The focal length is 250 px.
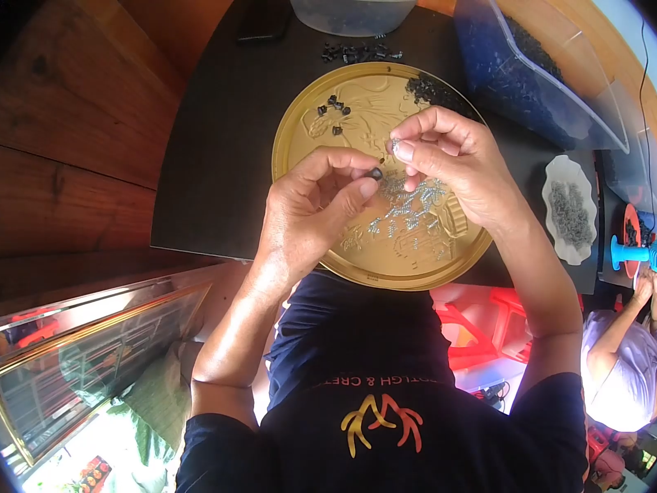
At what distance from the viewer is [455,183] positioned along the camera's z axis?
0.558 ft

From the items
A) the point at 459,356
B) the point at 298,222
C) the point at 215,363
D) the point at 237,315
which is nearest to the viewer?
the point at 298,222

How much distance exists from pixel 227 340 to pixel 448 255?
0.910ft

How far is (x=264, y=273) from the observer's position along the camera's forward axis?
204mm

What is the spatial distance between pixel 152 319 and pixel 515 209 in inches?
29.21

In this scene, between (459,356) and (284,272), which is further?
(459,356)

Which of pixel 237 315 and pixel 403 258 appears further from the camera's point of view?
pixel 403 258

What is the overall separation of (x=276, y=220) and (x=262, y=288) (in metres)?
0.062

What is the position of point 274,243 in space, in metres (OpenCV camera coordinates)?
(-0.042, -0.002, 0.193)

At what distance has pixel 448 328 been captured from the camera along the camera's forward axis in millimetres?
990

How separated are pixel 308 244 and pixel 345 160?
7.0cm

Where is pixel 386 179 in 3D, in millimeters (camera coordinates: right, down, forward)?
(66, -78, 282)

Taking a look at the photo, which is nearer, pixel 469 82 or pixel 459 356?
pixel 469 82

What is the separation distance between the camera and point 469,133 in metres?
0.165

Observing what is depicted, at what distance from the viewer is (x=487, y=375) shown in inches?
20.39

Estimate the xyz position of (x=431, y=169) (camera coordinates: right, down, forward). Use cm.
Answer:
(7.7, -5.8, 17.3)

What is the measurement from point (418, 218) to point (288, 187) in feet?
0.560

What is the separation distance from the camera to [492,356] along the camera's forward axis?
579 millimetres

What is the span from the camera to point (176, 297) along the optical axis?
0.615m

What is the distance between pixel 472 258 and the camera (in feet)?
0.936

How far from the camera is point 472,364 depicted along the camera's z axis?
567 mm

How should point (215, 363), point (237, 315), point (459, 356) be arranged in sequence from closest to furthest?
point (237, 315)
point (215, 363)
point (459, 356)

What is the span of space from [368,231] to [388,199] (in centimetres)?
4.4
